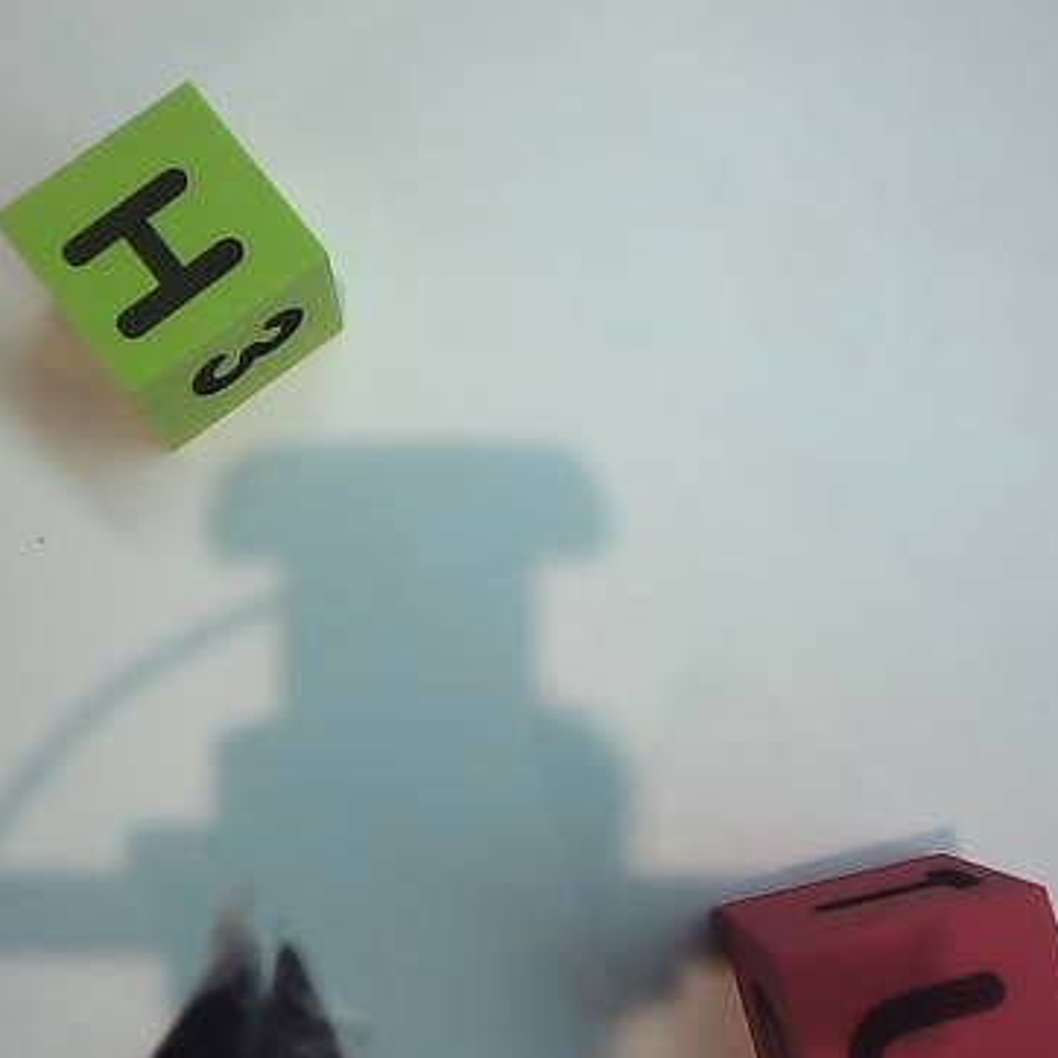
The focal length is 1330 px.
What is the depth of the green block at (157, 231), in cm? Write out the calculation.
Real span ≈ 6.5 cm
Edge pixels: (96, 148), (267, 381)
Span in the image = sqrt((267 - 96)^2 + (381 - 148)^2) = 289 px
Depth = focal length * real span / span in the image = 1330 * 6.5 / 289 = 29.9 cm
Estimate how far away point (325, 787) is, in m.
0.30
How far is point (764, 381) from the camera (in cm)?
31.6
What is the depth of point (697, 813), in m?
0.29
